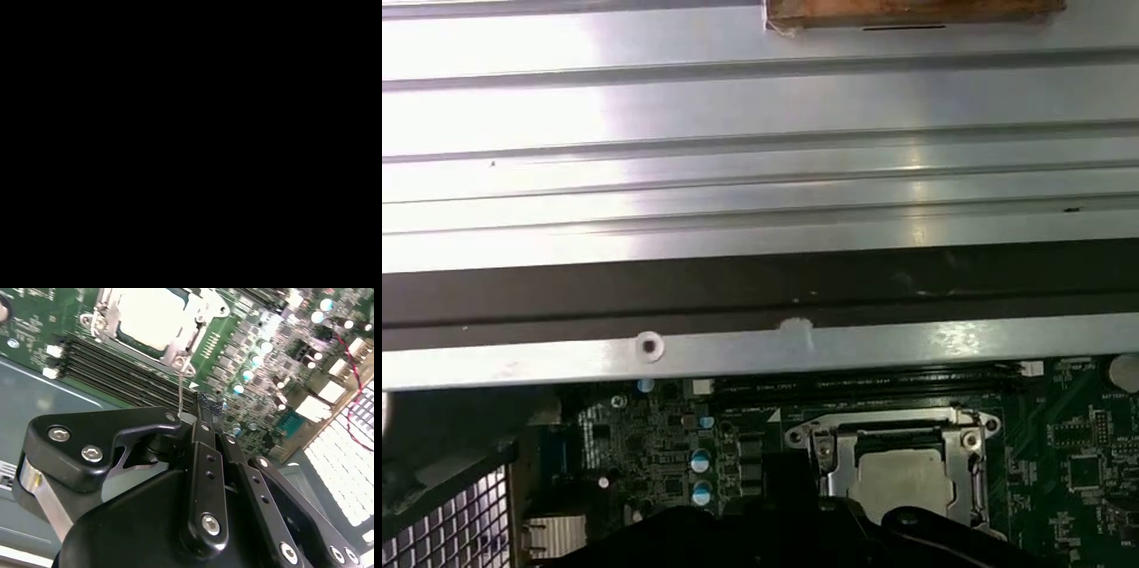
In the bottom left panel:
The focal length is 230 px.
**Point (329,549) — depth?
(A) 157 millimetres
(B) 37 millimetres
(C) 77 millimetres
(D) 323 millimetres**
C

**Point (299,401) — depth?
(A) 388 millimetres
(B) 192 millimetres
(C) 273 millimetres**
B

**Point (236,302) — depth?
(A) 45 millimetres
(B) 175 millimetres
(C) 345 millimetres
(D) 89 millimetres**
B

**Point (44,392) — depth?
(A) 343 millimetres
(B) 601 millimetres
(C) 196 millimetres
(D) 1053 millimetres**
C

